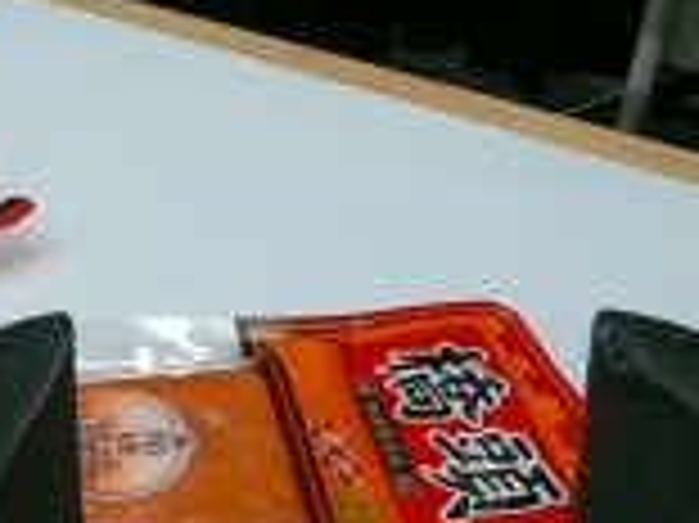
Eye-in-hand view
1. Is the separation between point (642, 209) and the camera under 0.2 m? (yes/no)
no
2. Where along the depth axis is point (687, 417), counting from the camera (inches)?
3.4 in
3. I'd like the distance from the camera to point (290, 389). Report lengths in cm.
25.7 cm
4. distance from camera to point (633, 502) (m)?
0.093 m
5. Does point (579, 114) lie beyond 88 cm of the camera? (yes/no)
yes
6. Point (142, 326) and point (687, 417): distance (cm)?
23.9 cm
